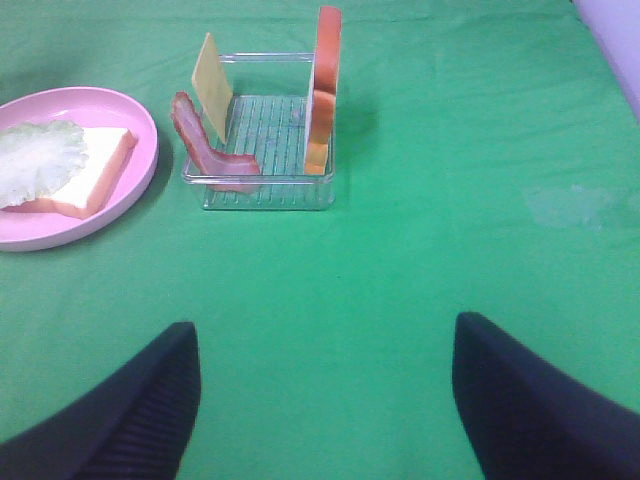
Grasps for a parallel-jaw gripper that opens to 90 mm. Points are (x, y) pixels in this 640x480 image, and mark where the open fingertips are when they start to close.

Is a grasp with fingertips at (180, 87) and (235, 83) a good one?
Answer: Yes

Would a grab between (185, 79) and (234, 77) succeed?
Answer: Yes

